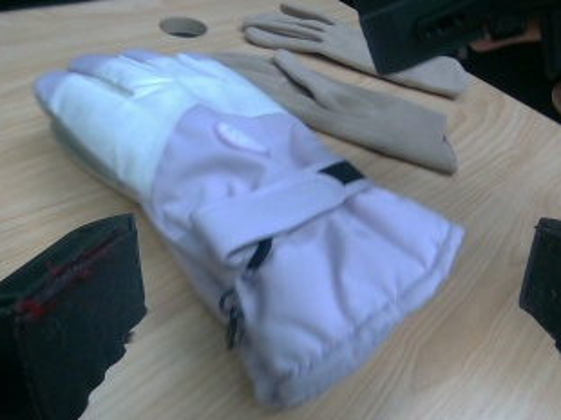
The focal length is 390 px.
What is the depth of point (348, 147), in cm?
32.9
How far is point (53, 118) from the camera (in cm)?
21.8
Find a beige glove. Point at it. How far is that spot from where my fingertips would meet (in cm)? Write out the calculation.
Where the fingertips would meet: pixel (328, 243), depth ≈ 11.4 cm
Beige glove: pixel (375, 120), depth ≈ 35.2 cm
Forward = object depth - fingertip depth = 35.2 - 11.4 = 23.8 cm
Right of the fingertips ≈ 6.2 cm
Down from the fingertips ≈ -9.5 cm
Distance = sqrt(forward^2 + right^2 + down^2) = sqrt(23.8^2 + 6.2^2 + (-9.5)^2) = 26.4 cm
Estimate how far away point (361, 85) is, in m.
0.400
